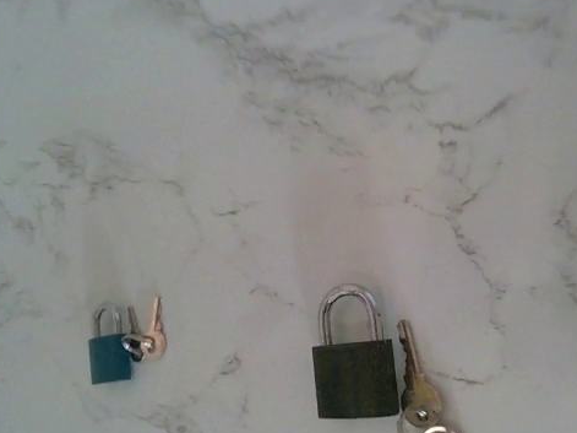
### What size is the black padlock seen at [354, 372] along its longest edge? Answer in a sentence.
It measures roughly 50 mm.

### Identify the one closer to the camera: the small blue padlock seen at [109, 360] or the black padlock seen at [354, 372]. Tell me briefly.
The black padlock.

